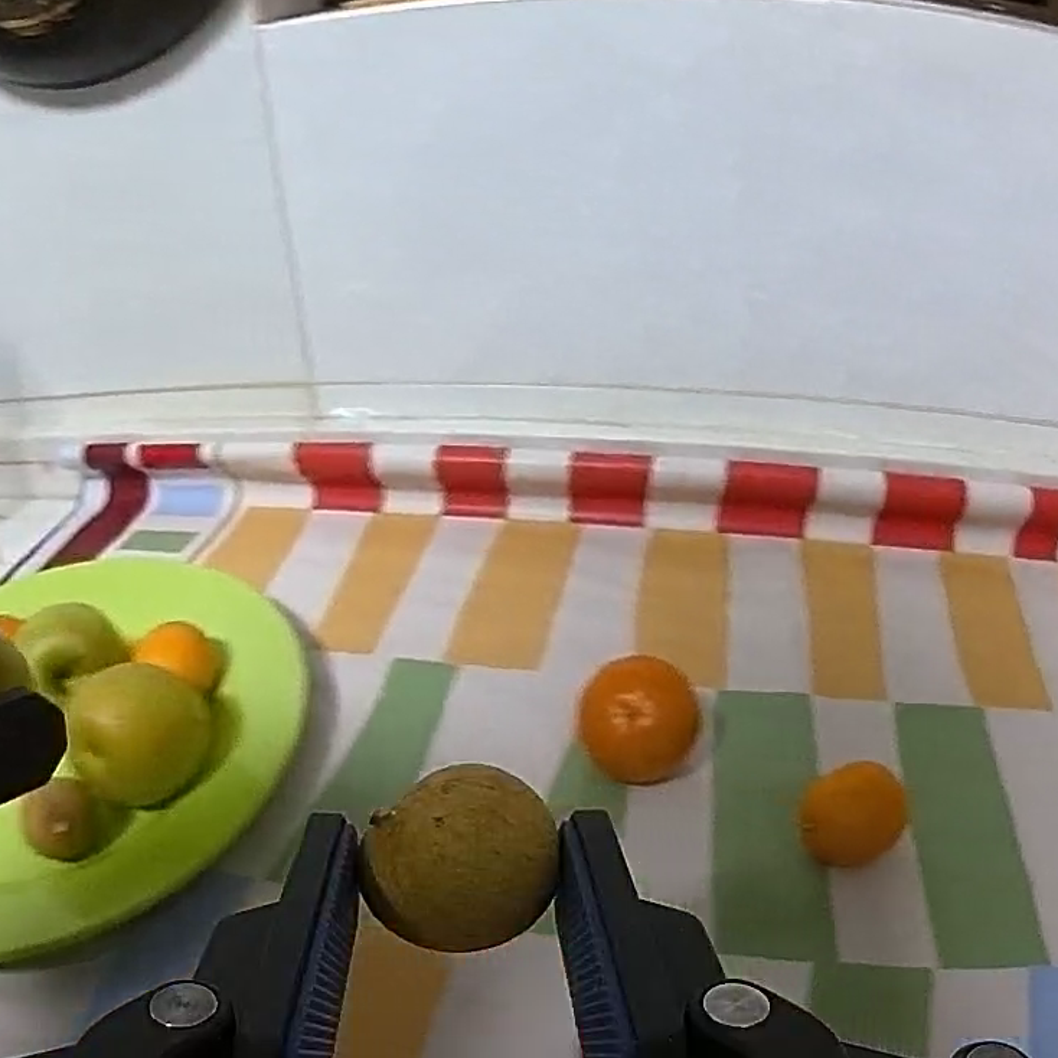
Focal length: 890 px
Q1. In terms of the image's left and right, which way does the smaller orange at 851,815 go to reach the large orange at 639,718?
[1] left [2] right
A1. 1

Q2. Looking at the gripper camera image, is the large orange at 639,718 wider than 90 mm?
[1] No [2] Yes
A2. 1

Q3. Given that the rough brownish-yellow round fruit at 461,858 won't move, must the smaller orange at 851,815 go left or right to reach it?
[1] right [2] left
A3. 2

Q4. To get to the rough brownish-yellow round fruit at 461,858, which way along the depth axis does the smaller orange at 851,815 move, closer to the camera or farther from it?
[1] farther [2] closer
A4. 2

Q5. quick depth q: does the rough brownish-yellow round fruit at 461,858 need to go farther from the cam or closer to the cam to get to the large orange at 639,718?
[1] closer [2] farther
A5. 2

